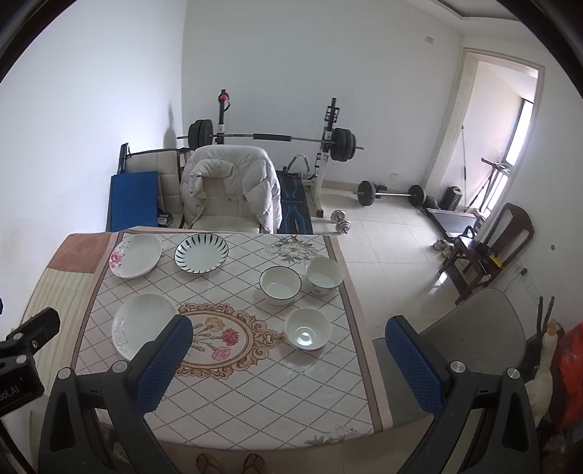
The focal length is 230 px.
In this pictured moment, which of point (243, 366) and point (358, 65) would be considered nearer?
point (243, 366)

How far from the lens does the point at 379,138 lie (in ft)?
7.56

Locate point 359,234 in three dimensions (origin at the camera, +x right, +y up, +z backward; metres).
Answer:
(0.629, 0.026, -2.078)

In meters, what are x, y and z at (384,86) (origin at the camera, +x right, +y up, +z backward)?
(0.966, 1.591, -1.910)

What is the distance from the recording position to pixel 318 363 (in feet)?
1.65

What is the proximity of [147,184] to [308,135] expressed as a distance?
1.69 metres

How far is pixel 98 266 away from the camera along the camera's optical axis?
60.7 cm

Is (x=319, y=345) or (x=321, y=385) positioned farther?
(x=319, y=345)

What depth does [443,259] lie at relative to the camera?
1.99 metres

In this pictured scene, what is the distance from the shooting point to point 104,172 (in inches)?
36.70

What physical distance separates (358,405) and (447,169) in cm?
307.1

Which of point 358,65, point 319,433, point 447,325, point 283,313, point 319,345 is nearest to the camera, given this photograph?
point 319,433

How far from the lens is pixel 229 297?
615mm

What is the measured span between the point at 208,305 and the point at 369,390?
0.48 meters

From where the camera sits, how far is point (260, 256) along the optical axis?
2.451ft

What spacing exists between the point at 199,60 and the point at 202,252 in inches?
81.09

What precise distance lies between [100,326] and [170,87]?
2011 millimetres

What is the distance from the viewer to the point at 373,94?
198.1cm

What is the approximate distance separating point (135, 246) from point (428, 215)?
9.738 ft

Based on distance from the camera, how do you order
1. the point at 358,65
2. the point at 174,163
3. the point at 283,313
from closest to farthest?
the point at 283,313 → the point at 174,163 → the point at 358,65

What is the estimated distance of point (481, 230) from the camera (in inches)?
64.47

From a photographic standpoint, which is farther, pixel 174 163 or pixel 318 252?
pixel 174 163

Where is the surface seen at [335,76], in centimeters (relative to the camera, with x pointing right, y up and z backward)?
(43.3, 158.7, -185.7)
